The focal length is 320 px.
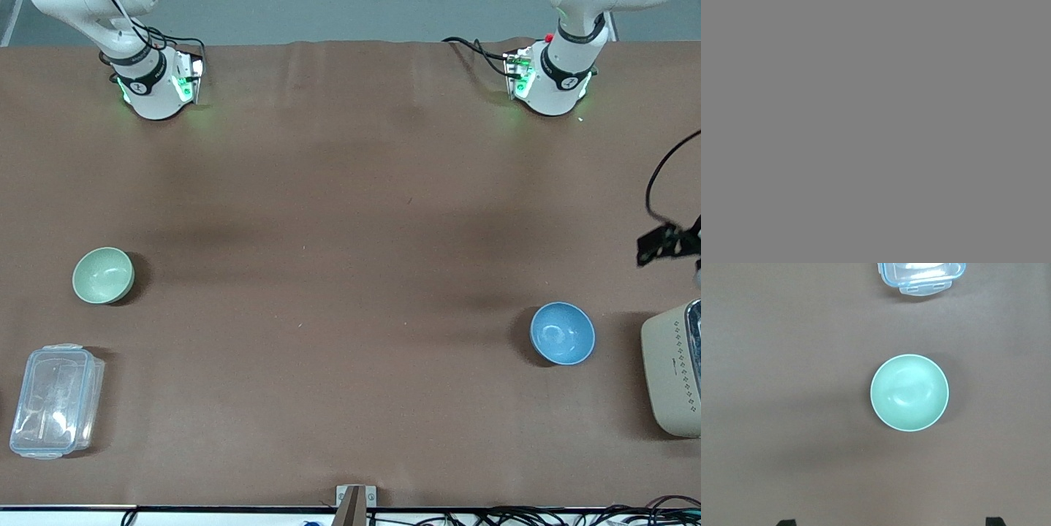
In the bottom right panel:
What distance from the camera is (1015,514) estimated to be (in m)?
0.601

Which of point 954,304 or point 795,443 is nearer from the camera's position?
point 954,304

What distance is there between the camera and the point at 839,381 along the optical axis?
602 millimetres

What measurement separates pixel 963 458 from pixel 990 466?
56 mm

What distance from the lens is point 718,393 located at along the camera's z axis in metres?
0.632

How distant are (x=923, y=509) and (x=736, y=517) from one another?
0.381 meters

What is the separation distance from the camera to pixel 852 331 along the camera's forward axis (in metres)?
0.584

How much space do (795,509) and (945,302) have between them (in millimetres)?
493

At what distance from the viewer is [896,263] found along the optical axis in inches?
19.63

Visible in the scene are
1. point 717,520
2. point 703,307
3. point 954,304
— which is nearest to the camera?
point 954,304

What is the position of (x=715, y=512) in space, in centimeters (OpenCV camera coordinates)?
(-32.3, 24.0, 67.4)

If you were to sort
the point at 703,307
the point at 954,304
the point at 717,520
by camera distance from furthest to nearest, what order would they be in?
1. the point at 717,520
2. the point at 703,307
3. the point at 954,304

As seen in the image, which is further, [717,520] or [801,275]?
[717,520]

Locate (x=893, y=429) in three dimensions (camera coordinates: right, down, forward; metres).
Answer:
(0.036, 0.068, 0.605)

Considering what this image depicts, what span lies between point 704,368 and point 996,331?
539 millimetres

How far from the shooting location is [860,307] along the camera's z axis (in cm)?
57.5

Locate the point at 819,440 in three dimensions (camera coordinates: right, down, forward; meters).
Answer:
(-0.107, 0.089, 0.625)

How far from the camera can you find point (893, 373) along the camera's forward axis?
573 mm

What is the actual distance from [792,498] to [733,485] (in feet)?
0.394

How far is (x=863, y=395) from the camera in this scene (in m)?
0.601

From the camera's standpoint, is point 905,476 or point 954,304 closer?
point 954,304

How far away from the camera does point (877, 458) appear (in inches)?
24.31

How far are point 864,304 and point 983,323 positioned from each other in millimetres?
213
